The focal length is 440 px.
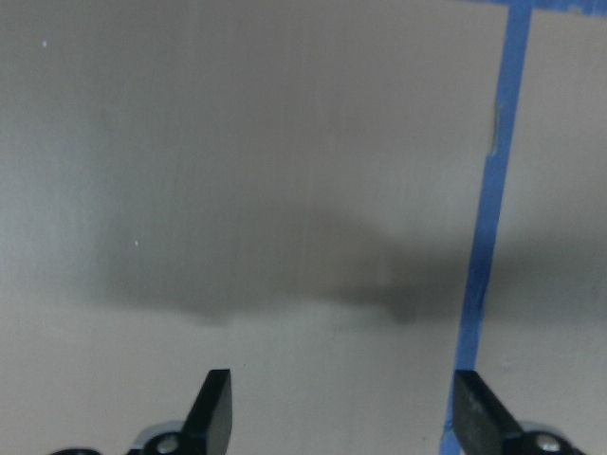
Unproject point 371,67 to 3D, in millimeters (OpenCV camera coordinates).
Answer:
(27, -67, 181)

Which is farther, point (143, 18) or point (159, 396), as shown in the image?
point (159, 396)

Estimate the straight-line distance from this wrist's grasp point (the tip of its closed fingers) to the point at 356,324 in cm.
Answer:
4.3

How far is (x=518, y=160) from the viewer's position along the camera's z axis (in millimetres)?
190

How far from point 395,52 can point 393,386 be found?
0.485 feet

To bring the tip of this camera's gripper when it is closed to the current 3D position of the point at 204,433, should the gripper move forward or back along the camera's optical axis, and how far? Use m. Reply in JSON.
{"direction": "back", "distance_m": 0.047}

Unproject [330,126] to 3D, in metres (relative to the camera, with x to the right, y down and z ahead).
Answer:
(0.010, -0.043, 0.185)

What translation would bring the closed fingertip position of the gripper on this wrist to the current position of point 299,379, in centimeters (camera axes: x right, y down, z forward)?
(-1.6, 1.2, 4.3)

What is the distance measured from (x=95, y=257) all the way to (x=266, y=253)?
0.244 ft

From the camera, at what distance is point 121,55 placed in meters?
0.18

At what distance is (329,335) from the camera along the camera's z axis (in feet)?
0.66

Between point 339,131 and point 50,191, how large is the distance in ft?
0.41

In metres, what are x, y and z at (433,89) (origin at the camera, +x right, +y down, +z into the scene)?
(0.053, -0.058, 0.184)

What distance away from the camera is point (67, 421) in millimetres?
203

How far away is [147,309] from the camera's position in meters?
0.20

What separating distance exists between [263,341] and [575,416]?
0.15 m

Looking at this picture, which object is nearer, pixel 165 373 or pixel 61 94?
pixel 61 94

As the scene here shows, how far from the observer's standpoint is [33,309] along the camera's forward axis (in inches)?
7.64

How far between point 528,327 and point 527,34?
5.04 inches

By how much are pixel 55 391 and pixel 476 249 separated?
0.659 feet

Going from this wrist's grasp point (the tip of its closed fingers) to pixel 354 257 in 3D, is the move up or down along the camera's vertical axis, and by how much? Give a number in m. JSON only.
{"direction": "up", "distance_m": 0.045}

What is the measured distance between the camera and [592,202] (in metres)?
0.19

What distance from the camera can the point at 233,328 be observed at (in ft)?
0.65

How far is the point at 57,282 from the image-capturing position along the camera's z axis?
0.19m

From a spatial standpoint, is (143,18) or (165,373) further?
(165,373)
